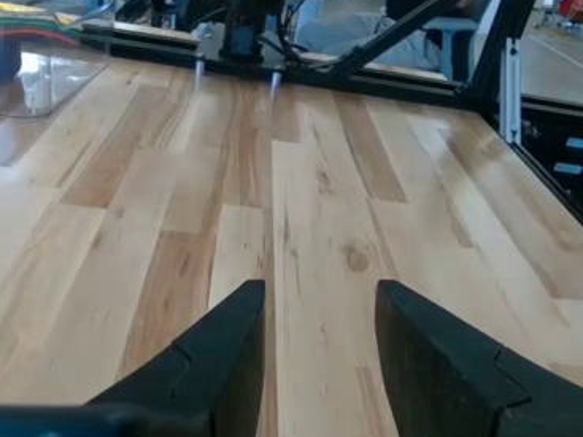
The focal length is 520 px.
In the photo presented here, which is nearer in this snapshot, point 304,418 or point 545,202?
point 304,418

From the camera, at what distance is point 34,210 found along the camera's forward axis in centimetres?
38.7

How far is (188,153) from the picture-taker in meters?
0.509

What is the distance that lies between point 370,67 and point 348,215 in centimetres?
40.4

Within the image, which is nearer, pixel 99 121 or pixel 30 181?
pixel 30 181

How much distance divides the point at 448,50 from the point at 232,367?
80.2 centimetres

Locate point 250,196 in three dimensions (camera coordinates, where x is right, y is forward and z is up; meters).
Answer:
(-0.037, 0.462, 0.020)

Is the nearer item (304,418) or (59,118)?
(304,418)

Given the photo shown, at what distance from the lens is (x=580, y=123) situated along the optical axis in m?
0.809

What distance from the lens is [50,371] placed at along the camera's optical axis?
273mm

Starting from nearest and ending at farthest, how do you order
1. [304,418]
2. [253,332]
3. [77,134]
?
[253,332]
[304,418]
[77,134]

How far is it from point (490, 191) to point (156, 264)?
1.228 ft

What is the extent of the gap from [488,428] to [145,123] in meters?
0.538

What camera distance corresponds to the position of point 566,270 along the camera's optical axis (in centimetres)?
44.9

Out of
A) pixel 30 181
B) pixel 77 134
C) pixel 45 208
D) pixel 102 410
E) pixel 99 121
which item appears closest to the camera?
pixel 102 410

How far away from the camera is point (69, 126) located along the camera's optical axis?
0.514 metres

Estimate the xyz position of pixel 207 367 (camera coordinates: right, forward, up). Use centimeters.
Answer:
(-1.1, 6.7, -1.9)

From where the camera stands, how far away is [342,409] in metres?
0.287

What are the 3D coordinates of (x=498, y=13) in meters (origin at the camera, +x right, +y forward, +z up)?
(0.289, 0.721, 0.287)

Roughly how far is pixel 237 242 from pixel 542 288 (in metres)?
0.250

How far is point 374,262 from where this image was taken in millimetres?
409

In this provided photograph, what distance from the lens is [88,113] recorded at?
547 mm

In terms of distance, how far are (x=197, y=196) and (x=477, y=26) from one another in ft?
1.769
